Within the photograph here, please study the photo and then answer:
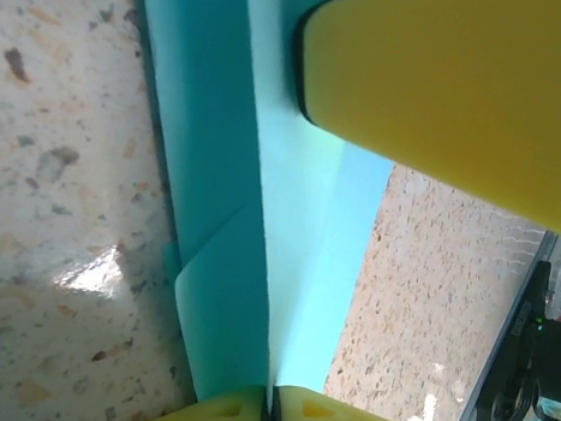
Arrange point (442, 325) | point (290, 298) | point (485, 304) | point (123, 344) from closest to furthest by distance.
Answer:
point (123, 344), point (290, 298), point (442, 325), point (485, 304)

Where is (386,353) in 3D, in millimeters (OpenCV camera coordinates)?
(37, 50, 161)

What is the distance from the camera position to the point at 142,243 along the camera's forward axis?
2.79 inches

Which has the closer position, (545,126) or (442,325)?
(545,126)

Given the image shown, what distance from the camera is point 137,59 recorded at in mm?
66

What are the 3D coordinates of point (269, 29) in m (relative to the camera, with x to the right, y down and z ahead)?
(-0.002, -0.027, 0.072)

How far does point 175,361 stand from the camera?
0.262ft

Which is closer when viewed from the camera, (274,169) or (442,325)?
(274,169)

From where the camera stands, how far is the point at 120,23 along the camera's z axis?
0.06 metres

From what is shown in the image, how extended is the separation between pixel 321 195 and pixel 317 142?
12mm

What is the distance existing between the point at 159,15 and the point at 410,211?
0.12m

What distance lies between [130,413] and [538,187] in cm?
6.6

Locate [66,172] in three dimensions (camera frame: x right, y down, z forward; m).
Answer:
(-0.028, -0.005, 0.060)

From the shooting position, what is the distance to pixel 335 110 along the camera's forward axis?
0.204ft

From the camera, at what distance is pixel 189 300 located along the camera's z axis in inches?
3.04

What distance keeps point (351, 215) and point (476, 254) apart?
15.2 cm

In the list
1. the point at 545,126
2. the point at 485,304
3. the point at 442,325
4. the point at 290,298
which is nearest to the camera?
the point at 545,126

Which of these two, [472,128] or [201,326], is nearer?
[472,128]

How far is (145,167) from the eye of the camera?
6.9cm

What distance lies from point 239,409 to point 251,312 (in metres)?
0.02

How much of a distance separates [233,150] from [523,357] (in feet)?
1.19

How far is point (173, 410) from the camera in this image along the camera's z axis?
8.1 cm

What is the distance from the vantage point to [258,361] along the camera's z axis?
0.288 feet
